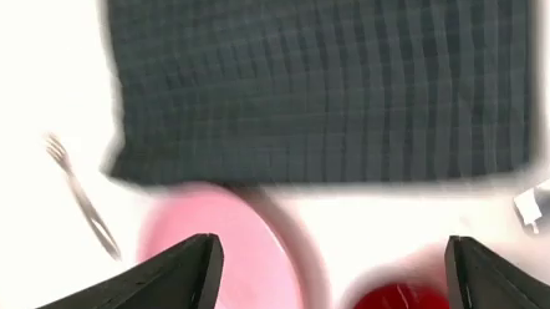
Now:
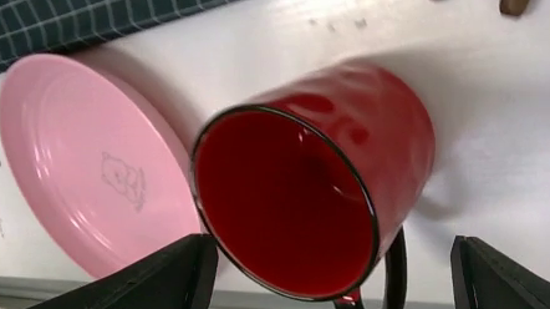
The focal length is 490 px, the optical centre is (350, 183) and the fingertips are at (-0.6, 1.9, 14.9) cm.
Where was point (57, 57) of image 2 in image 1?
[219, 188]
